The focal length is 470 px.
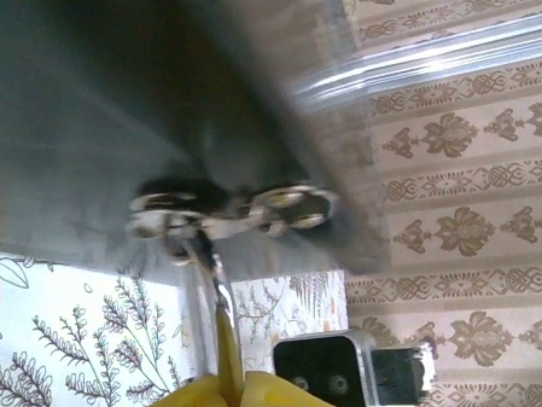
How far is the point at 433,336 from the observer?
0.629 meters

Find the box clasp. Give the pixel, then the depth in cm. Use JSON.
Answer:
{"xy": [226, 207], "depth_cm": 8.6}

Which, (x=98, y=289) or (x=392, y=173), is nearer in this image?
(x=98, y=289)

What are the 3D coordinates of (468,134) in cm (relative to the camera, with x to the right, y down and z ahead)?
(27.7, -9.6, 69.2)

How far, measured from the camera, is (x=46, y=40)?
4.4cm

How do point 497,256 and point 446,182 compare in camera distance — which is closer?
point 497,256

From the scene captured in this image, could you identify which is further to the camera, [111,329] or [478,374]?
[478,374]

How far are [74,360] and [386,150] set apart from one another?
25.32 inches

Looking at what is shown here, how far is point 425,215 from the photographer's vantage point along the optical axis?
67.8cm

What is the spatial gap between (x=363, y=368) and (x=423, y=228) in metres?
0.511

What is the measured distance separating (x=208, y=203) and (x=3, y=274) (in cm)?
6.8

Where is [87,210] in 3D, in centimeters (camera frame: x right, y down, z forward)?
(-3.6, 0.1, 8.9)

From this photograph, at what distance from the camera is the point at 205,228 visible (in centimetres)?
8.6

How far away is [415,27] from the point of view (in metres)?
0.675

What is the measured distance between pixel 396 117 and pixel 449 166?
4.27 inches

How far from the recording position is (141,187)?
0.079m

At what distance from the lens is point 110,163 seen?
2.76 inches

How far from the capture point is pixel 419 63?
72.1 cm
